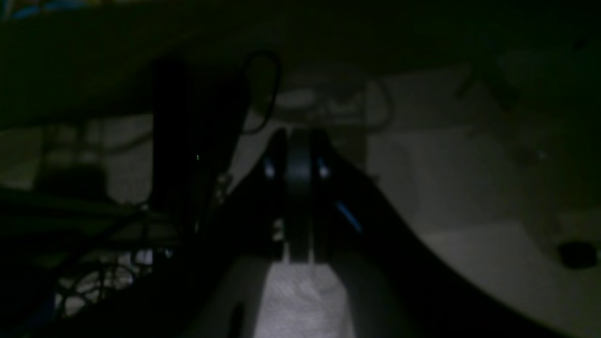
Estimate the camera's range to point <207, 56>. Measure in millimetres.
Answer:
Maybe 278 millimetres.
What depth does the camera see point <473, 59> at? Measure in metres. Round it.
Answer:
Maybe 0.27 metres.
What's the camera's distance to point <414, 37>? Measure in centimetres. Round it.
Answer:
That's 28 centimetres.
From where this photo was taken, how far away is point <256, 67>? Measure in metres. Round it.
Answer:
0.28 metres.
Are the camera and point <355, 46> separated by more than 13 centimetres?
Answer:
yes
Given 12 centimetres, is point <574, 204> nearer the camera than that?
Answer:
no
